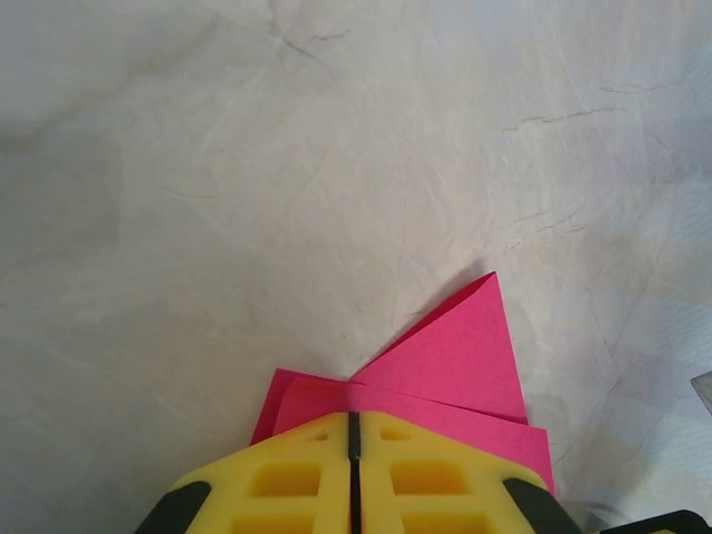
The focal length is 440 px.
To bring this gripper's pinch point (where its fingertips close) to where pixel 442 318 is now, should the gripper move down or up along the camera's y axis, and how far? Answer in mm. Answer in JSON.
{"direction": "up", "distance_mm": 23}

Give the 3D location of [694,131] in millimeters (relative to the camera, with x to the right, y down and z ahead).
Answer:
(155, -61, 194)

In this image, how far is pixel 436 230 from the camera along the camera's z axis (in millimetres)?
102

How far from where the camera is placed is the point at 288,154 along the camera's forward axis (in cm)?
7.7

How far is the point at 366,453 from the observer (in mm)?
71

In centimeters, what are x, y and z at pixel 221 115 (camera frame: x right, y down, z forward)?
(-2.0, -2.4, 6.9)

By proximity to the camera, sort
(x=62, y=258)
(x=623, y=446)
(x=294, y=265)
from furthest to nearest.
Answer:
1. (x=623, y=446)
2. (x=294, y=265)
3. (x=62, y=258)

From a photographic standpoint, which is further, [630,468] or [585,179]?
[630,468]

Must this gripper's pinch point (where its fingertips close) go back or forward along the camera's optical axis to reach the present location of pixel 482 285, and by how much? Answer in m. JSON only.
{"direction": "forward", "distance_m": 0.020}

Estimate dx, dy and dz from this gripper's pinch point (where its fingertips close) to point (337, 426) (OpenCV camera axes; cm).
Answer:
(-0.3, -0.6, -1.3)

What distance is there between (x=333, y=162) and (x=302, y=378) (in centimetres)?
4.2

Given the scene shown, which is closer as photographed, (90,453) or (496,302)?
(90,453)

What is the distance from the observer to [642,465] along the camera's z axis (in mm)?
212

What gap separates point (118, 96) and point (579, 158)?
0.426ft

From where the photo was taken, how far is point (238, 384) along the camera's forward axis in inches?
3.04

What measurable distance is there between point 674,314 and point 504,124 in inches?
6.51

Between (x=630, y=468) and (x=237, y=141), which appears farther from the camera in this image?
(x=630, y=468)

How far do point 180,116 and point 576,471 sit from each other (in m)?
0.183

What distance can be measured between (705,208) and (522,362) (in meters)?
0.164

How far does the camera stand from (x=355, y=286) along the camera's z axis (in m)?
0.090

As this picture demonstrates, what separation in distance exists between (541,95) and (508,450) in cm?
10.4

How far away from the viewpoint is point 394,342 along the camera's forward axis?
0.099m

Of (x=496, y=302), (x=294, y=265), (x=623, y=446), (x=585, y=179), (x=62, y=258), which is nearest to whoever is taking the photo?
(x=62, y=258)

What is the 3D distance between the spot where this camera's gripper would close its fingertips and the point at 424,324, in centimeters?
3.0

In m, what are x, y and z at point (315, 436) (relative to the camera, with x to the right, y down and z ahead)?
(-0.006, 0.030, 0.078)

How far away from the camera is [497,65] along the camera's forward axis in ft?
0.353

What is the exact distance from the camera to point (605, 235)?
0.155 metres
